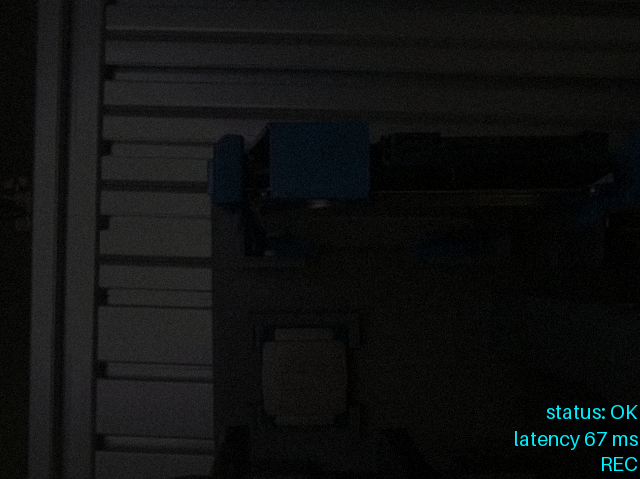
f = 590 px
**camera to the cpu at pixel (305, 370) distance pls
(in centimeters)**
28.9 centimeters

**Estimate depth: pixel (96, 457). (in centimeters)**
30.1 centimeters

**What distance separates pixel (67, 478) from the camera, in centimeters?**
29.9 centimeters

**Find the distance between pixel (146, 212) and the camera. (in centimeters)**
30.9 centimeters

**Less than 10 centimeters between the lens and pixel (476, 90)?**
no

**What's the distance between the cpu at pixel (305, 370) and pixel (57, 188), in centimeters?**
16.3 centimeters

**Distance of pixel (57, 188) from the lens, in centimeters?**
30.5 centimeters

